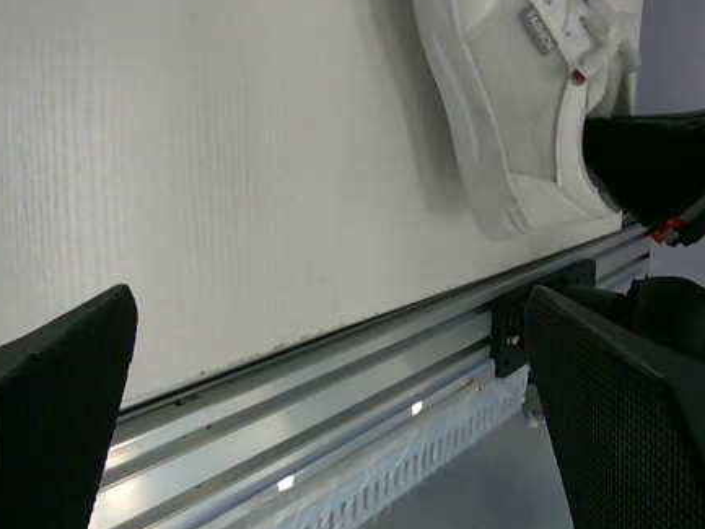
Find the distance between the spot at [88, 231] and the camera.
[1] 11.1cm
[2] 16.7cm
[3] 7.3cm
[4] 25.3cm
4
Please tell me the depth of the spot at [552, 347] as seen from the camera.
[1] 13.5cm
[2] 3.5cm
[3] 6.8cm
1
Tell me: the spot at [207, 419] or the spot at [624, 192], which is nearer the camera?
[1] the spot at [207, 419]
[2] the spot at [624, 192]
1
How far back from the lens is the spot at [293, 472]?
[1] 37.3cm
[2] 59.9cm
1
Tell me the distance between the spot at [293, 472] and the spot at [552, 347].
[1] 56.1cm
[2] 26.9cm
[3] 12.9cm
2
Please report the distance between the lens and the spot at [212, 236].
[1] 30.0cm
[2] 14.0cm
1
